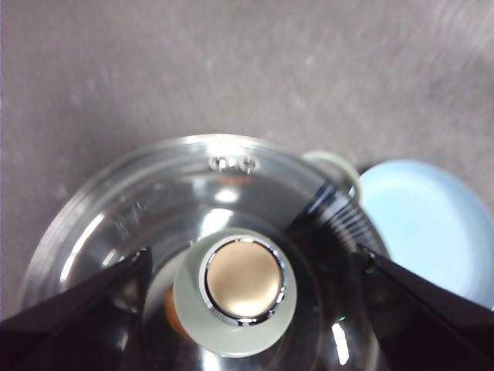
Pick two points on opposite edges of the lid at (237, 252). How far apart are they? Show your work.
Real span ~ 22.4 cm
Endpoints: (36, 249), (348, 255)
Span in the image = sqrt((348 - 36)**2 + (255 - 249)**2) = 312 px
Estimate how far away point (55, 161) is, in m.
0.40
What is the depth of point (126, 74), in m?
0.46
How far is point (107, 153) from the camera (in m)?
0.41
